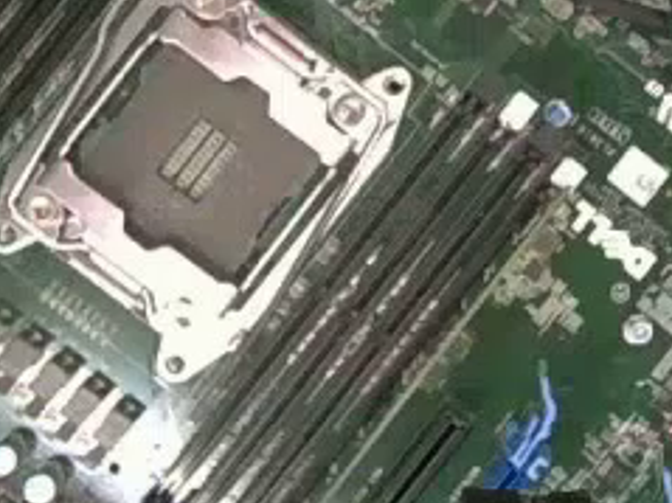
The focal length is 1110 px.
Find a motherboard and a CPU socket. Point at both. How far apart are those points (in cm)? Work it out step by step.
Motherboard: pixel (217, 220), depth ≈ 29.5 cm
CPU socket: pixel (206, 147), depth ≈ 29.5 cm
Offset in the image plane ≈ 2.0 cm
Depth offset = 29.5 - 29.5 = 0.0 cm
Total distance = √(offset in the image plane² + depth offset²) = √(2.0² + 0.0²) = 2.0 cm
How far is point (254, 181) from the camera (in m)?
0.30
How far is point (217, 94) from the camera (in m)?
0.29
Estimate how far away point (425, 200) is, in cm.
29.7
